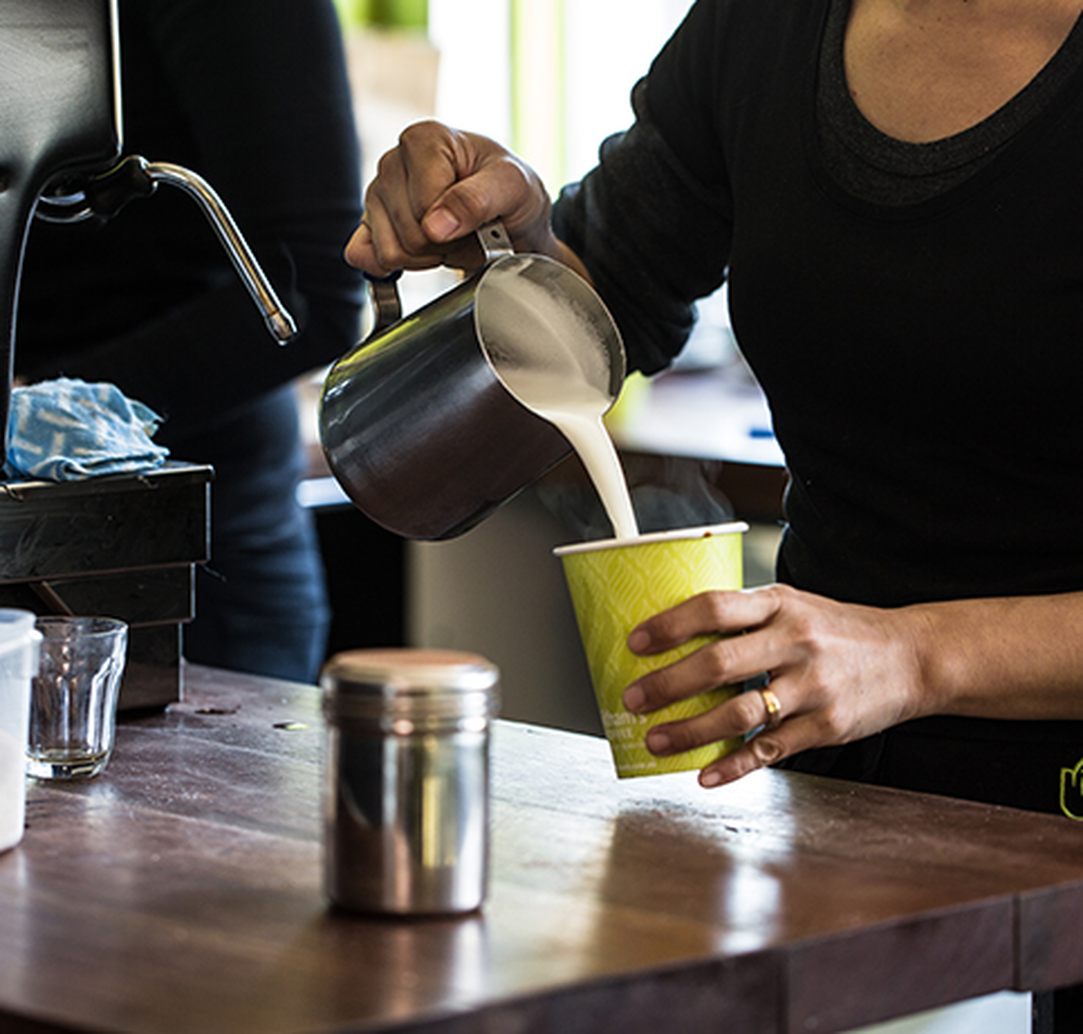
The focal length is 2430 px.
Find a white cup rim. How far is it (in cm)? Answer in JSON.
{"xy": [653, 539], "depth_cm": 108.7}
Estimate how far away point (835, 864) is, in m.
1.032
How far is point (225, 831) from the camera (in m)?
1.078
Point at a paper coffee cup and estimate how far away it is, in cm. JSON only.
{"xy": [628, 604], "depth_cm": 110.4}
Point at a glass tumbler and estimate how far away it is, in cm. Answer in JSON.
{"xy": [75, 696], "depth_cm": 118.5}
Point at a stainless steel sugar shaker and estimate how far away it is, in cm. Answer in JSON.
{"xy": [406, 779], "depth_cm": 95.9}
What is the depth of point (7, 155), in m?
1.228
